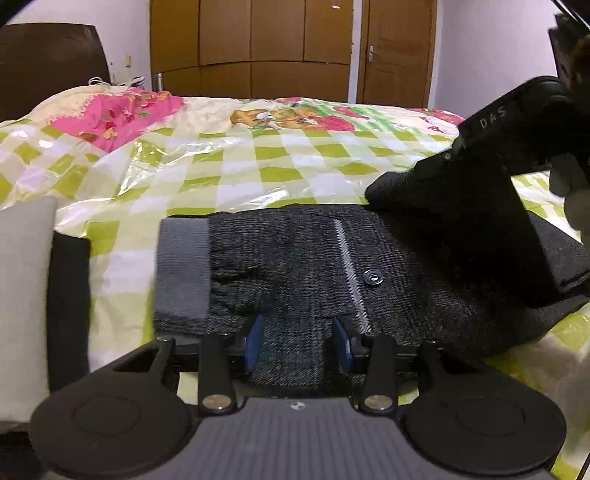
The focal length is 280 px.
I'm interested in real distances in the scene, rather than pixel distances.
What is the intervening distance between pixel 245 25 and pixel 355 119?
1756 millimetres

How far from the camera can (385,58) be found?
2223 mm

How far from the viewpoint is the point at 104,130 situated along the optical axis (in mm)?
561

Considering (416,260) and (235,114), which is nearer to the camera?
(416,260)

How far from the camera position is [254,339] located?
0.372ft

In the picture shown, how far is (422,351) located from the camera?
0.280ft

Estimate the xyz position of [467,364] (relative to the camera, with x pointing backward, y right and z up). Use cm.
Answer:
(-7.3, 5.6, -3.5)

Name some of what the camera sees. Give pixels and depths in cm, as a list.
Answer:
- glossy green-checked bedcover (258,163): 42.3 cm
- button (372,277): 19.6 cm

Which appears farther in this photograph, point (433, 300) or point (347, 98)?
point (347, 98)

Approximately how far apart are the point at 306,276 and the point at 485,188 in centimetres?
14.2

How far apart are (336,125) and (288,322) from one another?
0.618 m

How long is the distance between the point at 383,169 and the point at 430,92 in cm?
307.1

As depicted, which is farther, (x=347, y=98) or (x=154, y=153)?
(x=347, y=98)

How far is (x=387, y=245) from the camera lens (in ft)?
0.718

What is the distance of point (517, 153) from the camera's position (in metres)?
0.121

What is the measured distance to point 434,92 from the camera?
2475 mm

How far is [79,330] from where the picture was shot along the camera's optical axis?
0.161m

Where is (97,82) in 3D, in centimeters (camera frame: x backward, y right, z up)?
(-80.3, -90.1, 79.4)
